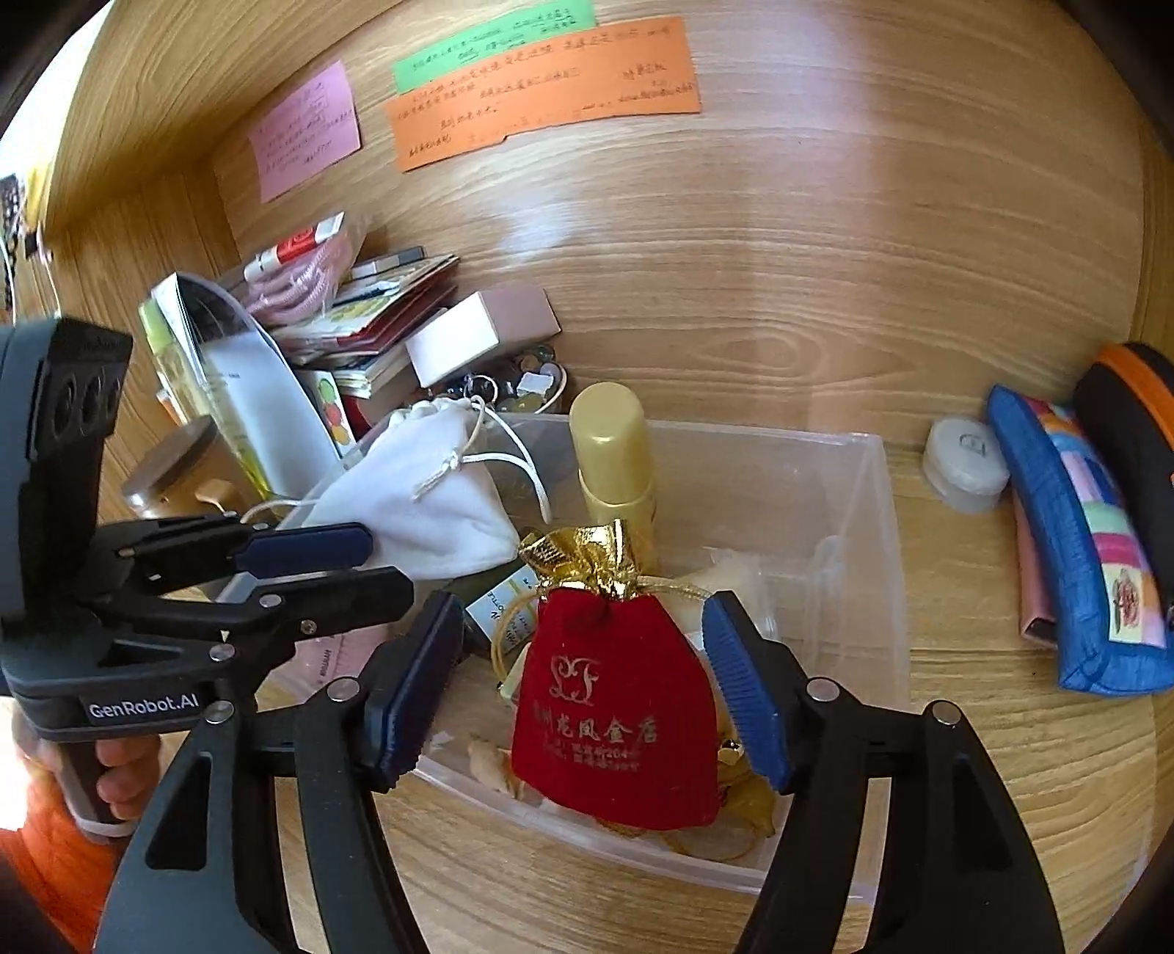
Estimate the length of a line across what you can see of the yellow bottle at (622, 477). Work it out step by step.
True size ≈ 2.4 cm
Endpoints: (580, 485), (653, 473)
Size in the image = √((653 - 580)² + (485 - 473)²) = 74 px
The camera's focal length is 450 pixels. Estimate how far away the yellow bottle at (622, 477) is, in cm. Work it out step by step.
Distance from the camera = focal length · true size / size in the image = 450 · 2.4 / 74 = 14.6 cm
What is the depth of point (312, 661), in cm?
14.5
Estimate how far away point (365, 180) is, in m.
0.259
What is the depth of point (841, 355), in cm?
23.8
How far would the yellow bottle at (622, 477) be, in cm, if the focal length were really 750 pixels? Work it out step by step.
Distance from the camera = focal length · true size / size in the image = 750 · 2.4 / 74 = 24.3 cm
